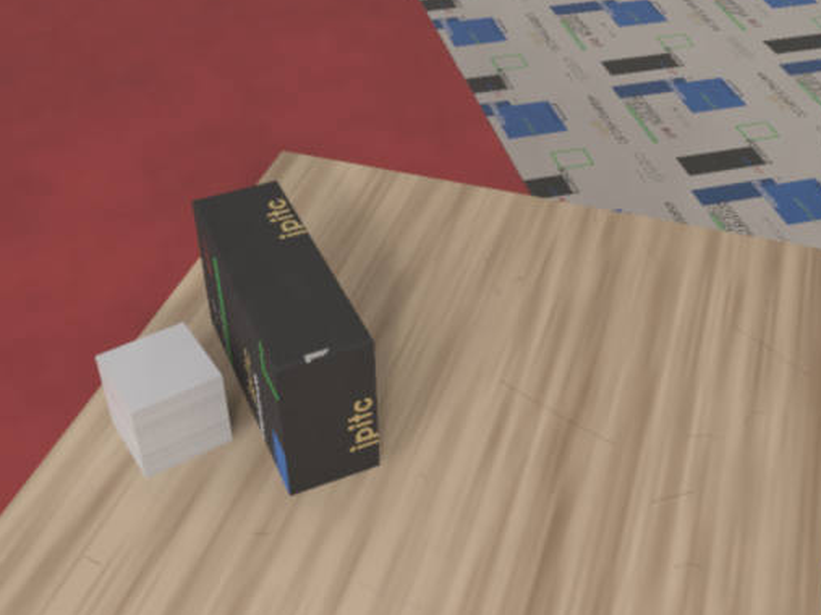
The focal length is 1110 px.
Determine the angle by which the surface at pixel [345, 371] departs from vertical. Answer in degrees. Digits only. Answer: 0
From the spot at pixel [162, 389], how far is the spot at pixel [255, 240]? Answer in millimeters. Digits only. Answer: 53
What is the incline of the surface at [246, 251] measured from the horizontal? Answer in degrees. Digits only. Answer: 0
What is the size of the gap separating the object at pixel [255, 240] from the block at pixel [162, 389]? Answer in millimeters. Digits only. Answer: 9
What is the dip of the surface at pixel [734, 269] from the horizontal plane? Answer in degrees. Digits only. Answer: 0
